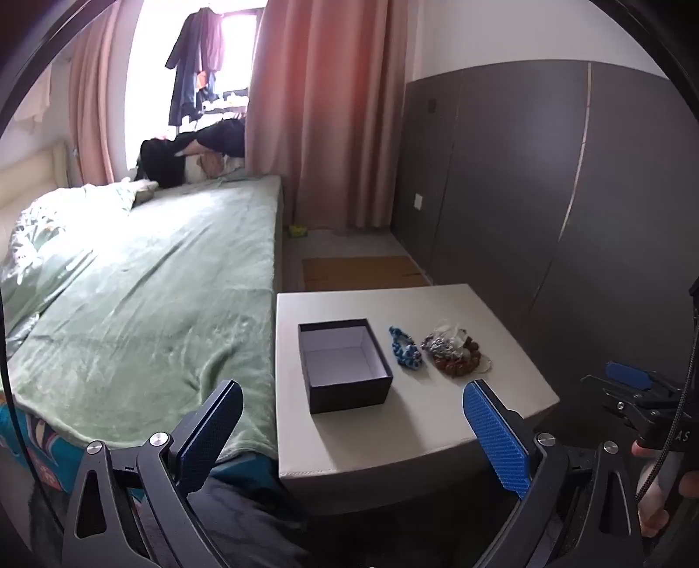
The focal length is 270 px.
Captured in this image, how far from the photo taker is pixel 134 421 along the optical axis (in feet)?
0.854

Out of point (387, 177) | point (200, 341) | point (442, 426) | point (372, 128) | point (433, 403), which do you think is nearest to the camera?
point (442, 426)

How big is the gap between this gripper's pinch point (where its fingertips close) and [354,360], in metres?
0.273

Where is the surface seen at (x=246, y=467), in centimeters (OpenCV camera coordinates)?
(-12.3, 19.0, 25.4)

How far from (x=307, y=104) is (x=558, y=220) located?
1503 mm

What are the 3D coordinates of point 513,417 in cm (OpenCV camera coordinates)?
(5.6, 3.9, 7.5)

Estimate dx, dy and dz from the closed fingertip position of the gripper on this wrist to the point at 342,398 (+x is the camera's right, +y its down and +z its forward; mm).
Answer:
(-11, 80, 183)

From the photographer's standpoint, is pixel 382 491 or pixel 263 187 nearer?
pixel 382 491

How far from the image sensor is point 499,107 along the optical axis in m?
0.727

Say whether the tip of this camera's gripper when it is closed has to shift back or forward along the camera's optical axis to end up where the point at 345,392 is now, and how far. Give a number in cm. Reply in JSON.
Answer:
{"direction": "forward", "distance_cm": 17.7}

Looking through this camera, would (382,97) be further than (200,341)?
Yes

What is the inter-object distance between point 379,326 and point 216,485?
36.2 centimetres

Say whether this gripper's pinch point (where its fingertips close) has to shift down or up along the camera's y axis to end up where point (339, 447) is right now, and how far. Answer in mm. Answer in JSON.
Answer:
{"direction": "down", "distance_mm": 135}

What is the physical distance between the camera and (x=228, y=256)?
65.7 cm

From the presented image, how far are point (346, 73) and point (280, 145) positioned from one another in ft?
2.122

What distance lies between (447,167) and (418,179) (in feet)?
1.072

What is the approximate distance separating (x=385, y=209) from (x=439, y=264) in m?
0.719

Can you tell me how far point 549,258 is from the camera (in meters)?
0.674

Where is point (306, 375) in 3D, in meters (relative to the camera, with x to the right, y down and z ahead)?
(-0.054, 0.087, 0.315)

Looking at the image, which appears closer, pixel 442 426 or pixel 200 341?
pixel 442 426

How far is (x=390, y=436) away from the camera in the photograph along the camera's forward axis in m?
0.302

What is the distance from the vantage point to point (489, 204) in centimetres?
93.3

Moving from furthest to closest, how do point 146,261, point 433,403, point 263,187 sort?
point 263,187
point 146,261
point 433,403

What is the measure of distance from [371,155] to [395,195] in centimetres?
37.0

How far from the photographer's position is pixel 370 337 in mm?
378

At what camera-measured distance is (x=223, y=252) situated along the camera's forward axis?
0.673 m

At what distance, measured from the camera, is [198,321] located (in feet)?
1.448
